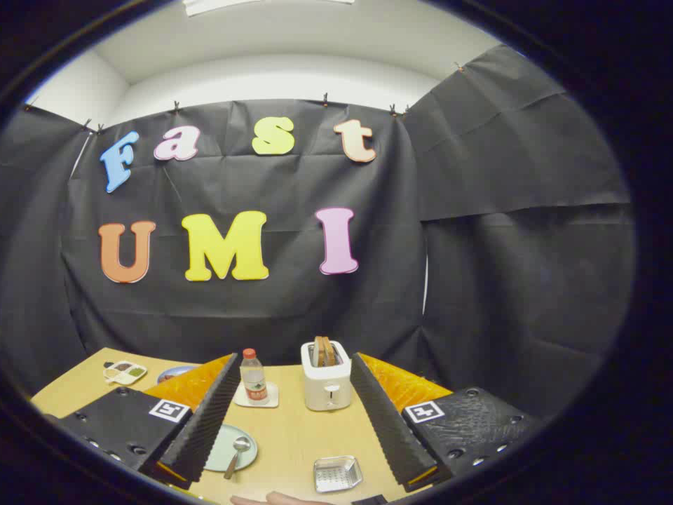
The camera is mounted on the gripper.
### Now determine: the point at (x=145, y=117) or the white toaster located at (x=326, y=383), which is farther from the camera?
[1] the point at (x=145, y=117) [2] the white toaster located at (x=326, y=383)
[1] the point at (x=145, y=117)

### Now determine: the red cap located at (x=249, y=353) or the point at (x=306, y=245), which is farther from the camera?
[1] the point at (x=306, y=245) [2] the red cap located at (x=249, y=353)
[1] the point at (x=306, y=245)

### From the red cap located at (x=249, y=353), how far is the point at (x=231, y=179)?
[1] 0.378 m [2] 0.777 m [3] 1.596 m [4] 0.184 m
[2] 0.777 m

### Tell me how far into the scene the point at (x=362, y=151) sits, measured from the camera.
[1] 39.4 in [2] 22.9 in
[1] 39.4 in

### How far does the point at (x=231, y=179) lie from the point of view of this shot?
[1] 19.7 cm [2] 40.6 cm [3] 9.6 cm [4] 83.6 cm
[4] 83.6 cm

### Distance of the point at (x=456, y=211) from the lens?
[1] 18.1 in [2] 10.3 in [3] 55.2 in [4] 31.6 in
[4] 31.6 in

